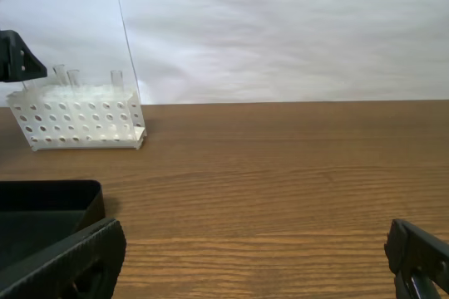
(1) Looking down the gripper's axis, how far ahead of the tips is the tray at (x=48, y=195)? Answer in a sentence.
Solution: Along the gripper's pointing direction, the tray at (x=48, y=195) lies ahead of the fingertips by 7.2 in.
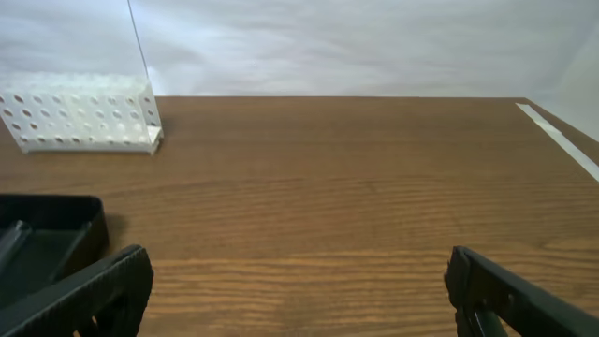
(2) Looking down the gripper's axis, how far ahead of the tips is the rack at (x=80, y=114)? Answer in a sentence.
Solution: Along the gripper's pointing direction, the rack at (x=80, y=114) lies ahead of the fingertips by 12.1 in.
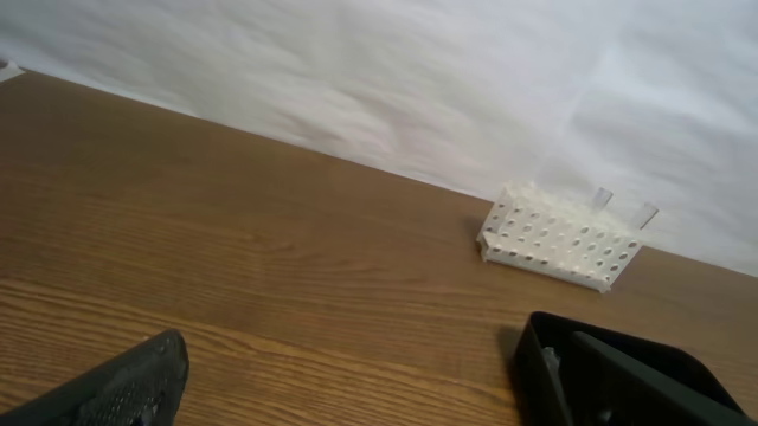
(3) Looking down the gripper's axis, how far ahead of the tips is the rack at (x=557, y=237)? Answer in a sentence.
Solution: Along the gripper's pointing direction, the rack at (x=557, y=237) lies ahead of the fingertips by 14.0 in.
